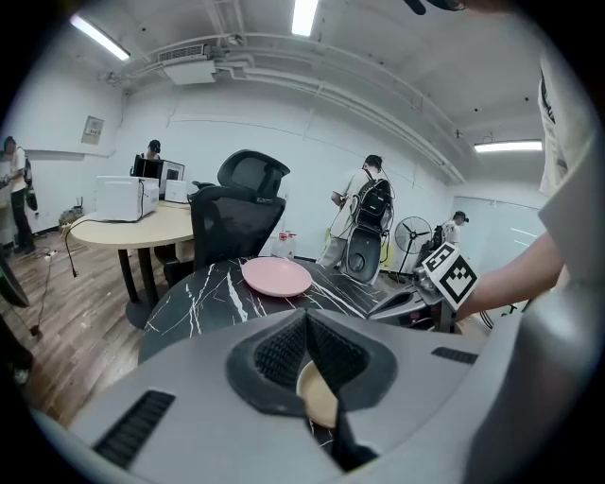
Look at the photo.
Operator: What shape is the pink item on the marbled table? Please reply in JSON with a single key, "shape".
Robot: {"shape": "round"}
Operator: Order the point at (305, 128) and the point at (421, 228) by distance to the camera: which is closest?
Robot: the point at (305, 128)
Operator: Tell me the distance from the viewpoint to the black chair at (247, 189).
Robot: about 1.7 feet
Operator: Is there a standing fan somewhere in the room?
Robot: Yes, there is.
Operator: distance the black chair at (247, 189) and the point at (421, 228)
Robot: about 11.5 feet
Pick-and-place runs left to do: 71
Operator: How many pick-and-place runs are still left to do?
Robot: 71 runs
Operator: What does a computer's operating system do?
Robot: It manages the computer's hardware and lets other programs run on it.
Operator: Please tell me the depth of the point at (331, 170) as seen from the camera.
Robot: about 7.3 feet
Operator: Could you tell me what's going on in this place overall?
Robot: This is a wide, fisheye view of a white-walled indoor workspace with a wood-look floor and exposed pipes along the ceiling. Several people are standing around the room, some of them wearing backpacks. In the foreground, gripper hardware reaches toward a dark marbled table with tableware on it.
